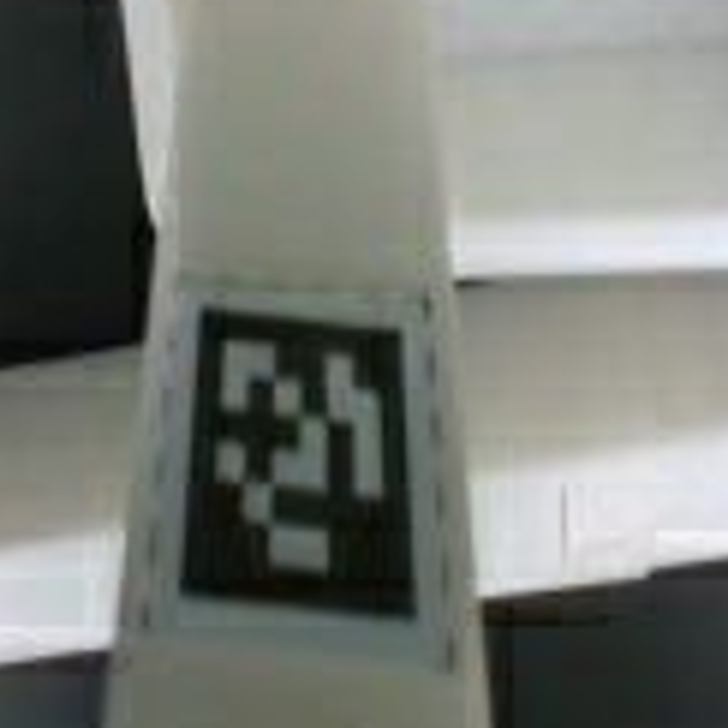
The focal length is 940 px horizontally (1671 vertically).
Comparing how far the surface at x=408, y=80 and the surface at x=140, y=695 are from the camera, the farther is the surface at x=408, y=80.
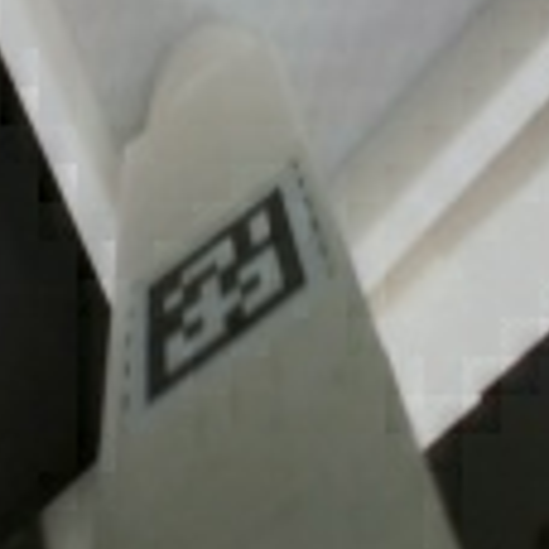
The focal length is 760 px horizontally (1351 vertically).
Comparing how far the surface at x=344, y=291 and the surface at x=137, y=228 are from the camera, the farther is the surface at x=137, y=228.
